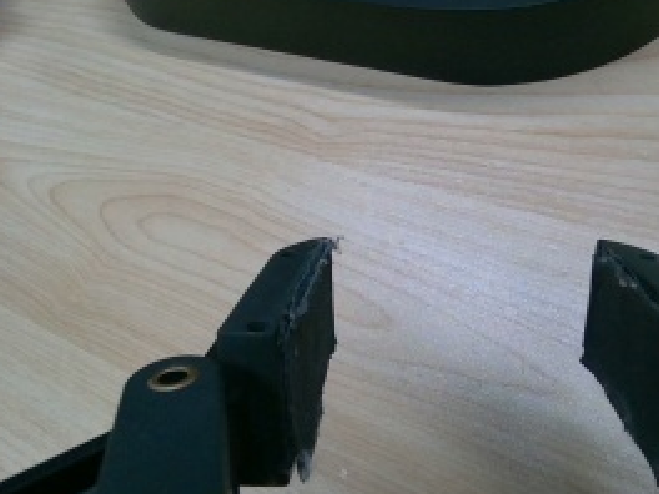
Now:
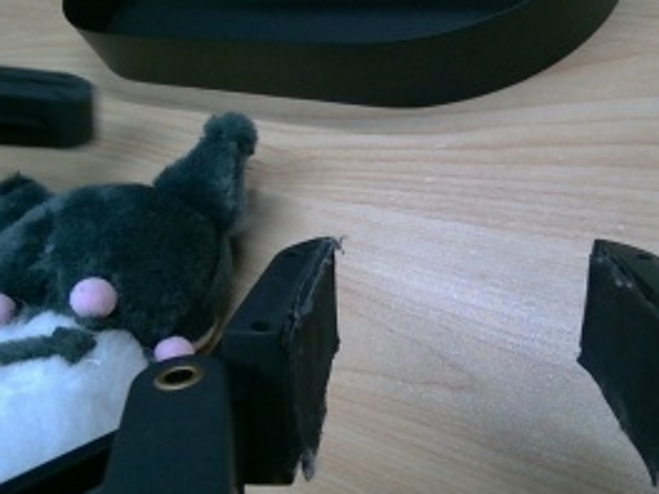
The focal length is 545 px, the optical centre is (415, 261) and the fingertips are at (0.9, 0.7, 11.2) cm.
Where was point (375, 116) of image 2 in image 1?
[437, 90]
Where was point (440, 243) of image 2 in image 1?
[514, 234]
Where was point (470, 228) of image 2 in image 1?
[547, 220]
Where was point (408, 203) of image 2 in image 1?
[476, 188]
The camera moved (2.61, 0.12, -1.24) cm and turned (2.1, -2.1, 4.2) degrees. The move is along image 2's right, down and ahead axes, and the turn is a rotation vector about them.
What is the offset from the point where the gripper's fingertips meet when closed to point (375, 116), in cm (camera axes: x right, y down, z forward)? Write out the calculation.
In image 1: (437, 90)
Lens distortion: small
Corrected for the turn = (437, 90) rotated by (-2.1, 2.1, -4.2) degrees = (445, 110)
Disparity in x = 445 - 375 = 70 px
Pixels from centre = 445 - 415 = 30 px
Depth = (focal length * move right - pixels from centre * move ahead) / disparity = (545 * 2.61 - 30 * (-1.24)) / 70 = (1422.45 - (-37.2)) / 70 = 1459.65 / 70 = 20.9 cm
Right of the camera = (x - centre x) * depth / focal length = (375 - 415) * 20.9 / 545 = -1.5 cm
Down from the camera = (y - centre y) * depth / focal length = (116 - 261) * 20.9 / 545 = -5.6 cm
Offset = (right, down, depth) - fingertips = (-1.5, -5.6, 20.9) - (0.9, 0.7, 11.2) = (-2.4, -6.3, 9.7) cm
Between the fingers? no
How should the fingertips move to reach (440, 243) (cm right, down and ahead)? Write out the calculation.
In image 1: (514, 234)
Lens distortion: small
Corrected for the turn = (514, 234) rotated by (-2.1, 2.1, -4.2) degrees = (533, 246)
Disparity in x = 533 - 440 = 93 px
Pixels from centre = 533 - 415 = 118 px
Depth = (focal length * move right - pixels from centre * move ahead) / disparity = (545 * 2.61 - 118 * (-1.24)) / 93 = (1422.45 - (-146.32)) / 93 = 1568.77 / 93 = 16.9 cm
Right of the camera = (x - centre x) * depth / focal length = (440 - 415) * 16.9 / 545 = 0.8 cm
Down from the camera = (y - centre y) * depth / focal length = (243 - 261) * 16.9 / 545 = -0.6 cm
Offset = (right, down, depth) - fingertips = (0.8, -0.6, 16.9) - (0.9, 0.7, 11.2) = (-0.1, -1.3, 5.7) cm
Between the fingers? no
